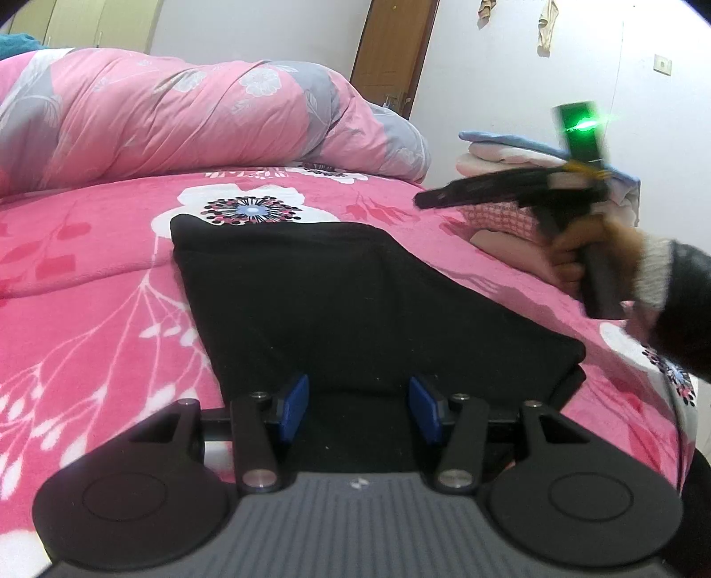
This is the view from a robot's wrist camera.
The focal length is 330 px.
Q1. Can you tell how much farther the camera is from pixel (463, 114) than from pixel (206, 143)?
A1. About 101.3 centimeters.

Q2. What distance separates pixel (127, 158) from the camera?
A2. Its depth is about 39.8 centimeters.

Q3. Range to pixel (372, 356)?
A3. The depth is 17.8 centimeters.

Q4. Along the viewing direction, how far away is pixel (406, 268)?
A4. Its depth is about 28.3 centimeters.

